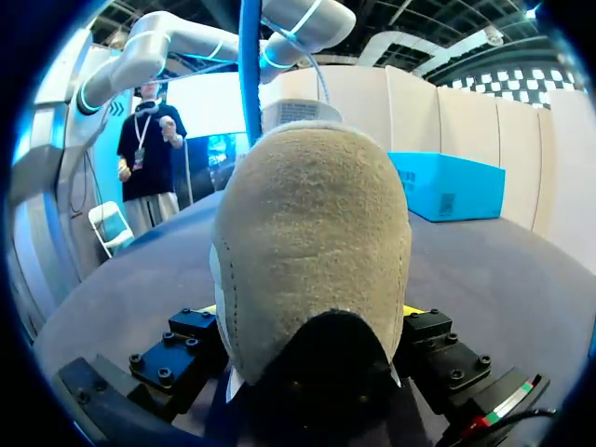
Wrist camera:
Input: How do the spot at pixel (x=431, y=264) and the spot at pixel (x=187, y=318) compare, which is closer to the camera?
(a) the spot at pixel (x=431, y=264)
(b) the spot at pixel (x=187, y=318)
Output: b
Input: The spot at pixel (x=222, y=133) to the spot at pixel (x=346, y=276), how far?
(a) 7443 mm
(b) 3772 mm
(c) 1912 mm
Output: c
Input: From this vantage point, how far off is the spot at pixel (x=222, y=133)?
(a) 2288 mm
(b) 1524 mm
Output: b
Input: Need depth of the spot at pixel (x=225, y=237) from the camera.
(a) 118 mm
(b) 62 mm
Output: b
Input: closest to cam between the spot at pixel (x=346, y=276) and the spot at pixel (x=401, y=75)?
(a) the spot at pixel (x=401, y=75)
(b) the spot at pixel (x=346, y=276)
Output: b
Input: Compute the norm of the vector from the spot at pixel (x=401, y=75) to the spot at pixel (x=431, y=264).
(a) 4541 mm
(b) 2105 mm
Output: b
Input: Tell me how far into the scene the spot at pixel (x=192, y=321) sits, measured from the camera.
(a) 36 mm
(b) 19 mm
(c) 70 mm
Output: c
